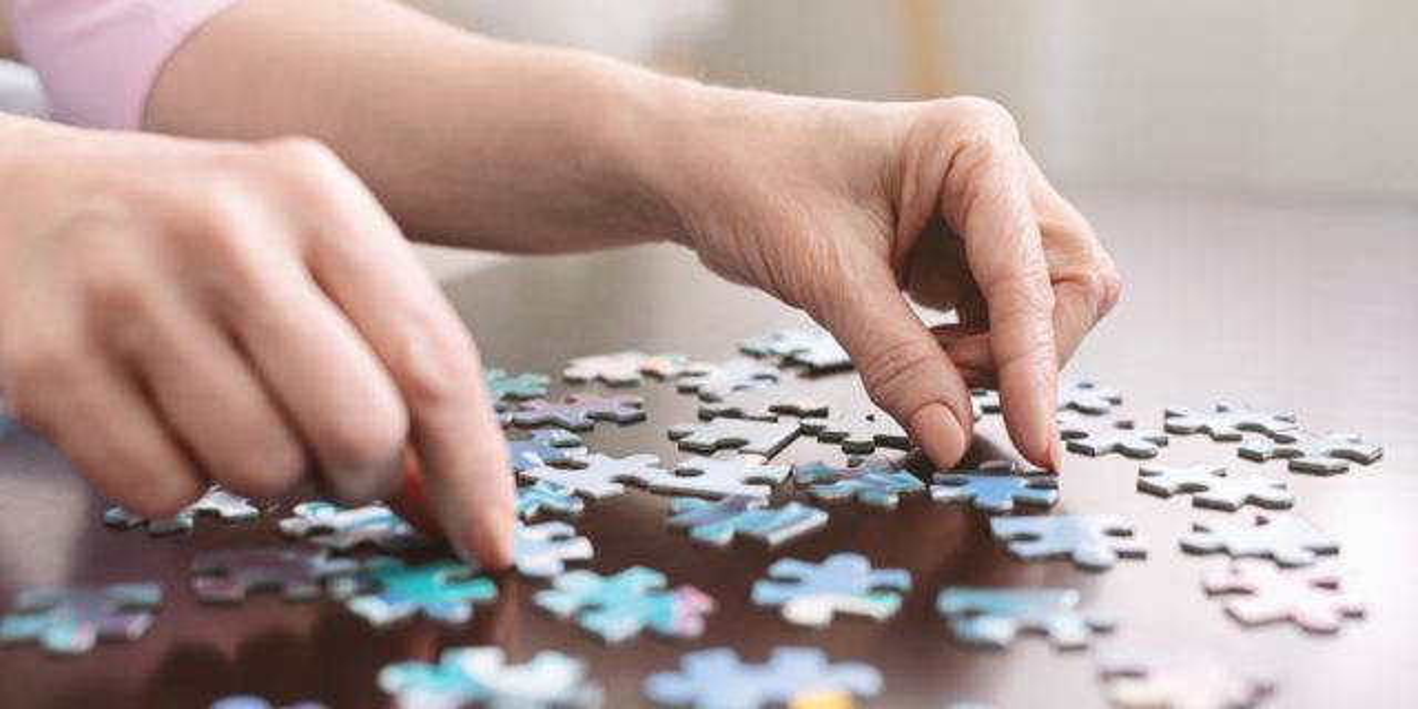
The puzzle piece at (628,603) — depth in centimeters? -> It's roughly 34cm from the lens.
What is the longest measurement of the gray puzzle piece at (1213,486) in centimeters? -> It comes to about 3cm.
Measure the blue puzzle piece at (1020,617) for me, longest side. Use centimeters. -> It comes to about 3cm.
